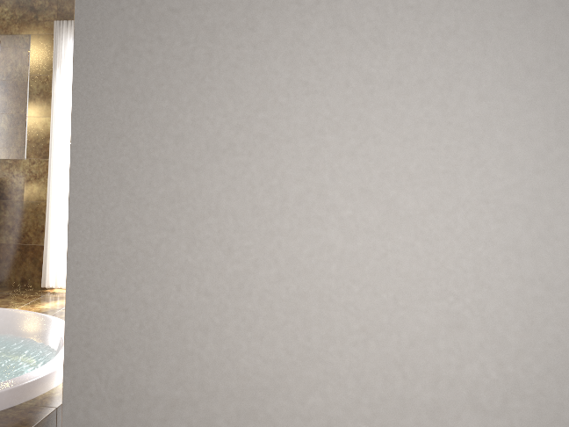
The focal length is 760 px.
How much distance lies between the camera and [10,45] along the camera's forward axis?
6.43m

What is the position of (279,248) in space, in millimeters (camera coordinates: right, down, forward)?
(-15, 92, 2264)

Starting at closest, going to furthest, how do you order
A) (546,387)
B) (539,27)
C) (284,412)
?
(539,27), (546,387), (284,412)

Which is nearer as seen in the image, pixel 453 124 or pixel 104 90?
pixel 453 124

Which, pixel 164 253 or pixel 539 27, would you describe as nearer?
pixel 539 27

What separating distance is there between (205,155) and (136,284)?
0.43 m

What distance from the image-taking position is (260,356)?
2.32 metres

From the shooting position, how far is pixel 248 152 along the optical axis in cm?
224

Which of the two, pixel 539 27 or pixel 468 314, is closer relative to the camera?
pixel 539 27

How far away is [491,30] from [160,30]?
3.17 ft

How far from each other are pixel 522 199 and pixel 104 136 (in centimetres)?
121

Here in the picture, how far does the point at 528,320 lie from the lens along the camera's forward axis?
216cm

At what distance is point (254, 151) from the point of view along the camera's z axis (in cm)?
224

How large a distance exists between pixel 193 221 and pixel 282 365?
46cm

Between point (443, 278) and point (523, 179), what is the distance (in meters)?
0.34

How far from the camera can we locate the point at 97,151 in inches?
91.8

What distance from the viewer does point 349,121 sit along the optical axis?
2176 mm

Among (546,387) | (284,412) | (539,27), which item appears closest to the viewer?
(539,27)

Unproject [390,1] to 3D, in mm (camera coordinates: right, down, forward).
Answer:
(305, -589, 2105)

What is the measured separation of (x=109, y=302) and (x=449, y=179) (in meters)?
1.06

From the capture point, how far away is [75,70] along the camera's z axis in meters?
2.31

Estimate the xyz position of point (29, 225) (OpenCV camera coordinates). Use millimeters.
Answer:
(-2166, 102, 6610)

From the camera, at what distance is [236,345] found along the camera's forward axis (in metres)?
2.33
